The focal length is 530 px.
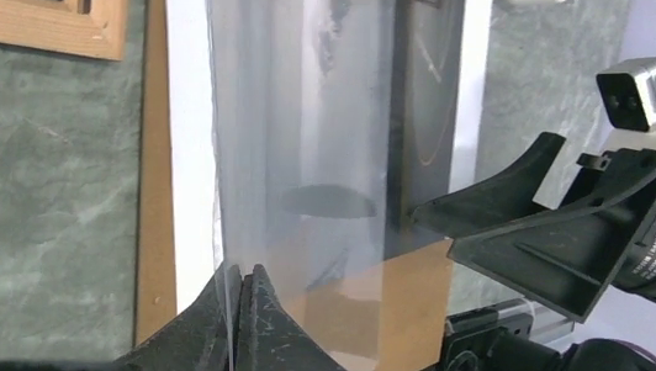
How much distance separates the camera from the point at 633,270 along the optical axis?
1.119 feet

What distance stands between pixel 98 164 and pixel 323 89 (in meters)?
0.142

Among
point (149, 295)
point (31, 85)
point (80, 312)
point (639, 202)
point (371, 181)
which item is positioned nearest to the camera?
point (31, 85)

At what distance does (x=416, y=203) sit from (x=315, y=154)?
0.126m

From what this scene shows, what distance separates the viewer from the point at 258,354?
8.1 cm

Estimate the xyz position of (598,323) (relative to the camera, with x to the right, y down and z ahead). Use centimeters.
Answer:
(37.5, 19.4, 77.8)

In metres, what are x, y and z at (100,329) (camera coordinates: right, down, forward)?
(-0.108, 0.068, 0.238)

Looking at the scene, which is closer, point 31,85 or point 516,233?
point 31,85

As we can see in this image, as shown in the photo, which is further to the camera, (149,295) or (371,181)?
(371,181)

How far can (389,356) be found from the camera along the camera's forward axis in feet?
1.399

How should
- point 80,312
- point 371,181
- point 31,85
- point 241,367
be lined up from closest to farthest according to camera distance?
1. point 241,367
2. point 31,85
3. point 80,312
4. point 371,181

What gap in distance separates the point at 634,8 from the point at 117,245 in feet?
2.481

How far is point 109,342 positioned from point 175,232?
0.062 meters

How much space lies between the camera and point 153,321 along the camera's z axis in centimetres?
25.4

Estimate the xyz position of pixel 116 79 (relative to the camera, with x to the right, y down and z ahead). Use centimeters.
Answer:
(-9.2, -4.6, 22.5)

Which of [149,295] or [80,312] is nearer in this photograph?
[80,312]

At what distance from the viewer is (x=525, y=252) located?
12.26 inches

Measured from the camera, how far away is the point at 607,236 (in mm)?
309

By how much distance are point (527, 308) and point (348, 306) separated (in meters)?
0.354

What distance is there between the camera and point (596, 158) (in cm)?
38.0

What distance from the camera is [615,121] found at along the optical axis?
37.8 cm

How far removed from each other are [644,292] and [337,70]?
24.1 centimetres

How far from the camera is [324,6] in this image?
30.6 centimetres
